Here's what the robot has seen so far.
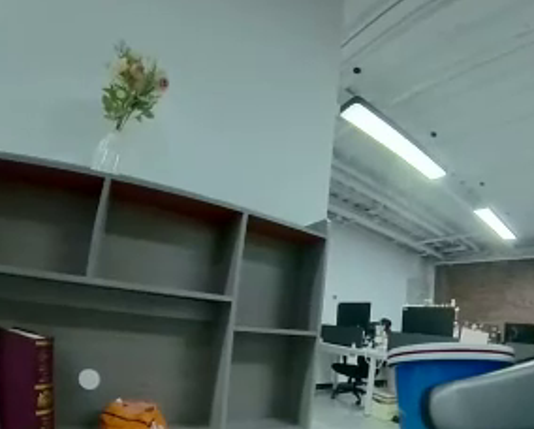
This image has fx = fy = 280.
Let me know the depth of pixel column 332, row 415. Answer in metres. It's roughly 2.41m from the lens.
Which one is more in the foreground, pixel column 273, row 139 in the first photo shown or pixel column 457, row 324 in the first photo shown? Pixel column 273, row 139 in the first photo shown sits closer.
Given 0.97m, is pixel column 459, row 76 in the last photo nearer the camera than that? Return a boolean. false
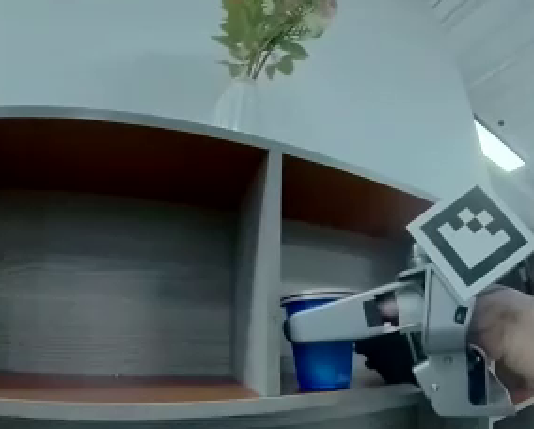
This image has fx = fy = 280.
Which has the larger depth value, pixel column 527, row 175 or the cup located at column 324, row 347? Pixel column 527, row 175.
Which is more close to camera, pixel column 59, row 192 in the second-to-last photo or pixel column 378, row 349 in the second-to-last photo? Pixel column 59, row 192 in the second-to-last photo.
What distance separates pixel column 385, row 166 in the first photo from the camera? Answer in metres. About 3.22m from the camera.
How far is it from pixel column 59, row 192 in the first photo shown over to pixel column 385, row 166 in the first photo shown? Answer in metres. Around 3.21m, point to point.
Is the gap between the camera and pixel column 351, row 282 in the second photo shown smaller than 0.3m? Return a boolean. false
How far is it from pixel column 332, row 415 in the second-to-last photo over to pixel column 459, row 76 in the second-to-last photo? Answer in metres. Around 3.33m.
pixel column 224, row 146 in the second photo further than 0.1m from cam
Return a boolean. true
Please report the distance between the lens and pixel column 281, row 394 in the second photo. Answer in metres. Depth: 0.18m.
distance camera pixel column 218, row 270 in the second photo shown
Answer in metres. Its depth is about 0.33m.
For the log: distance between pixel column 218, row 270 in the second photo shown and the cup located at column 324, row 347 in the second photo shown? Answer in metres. I'd say 0.16m.
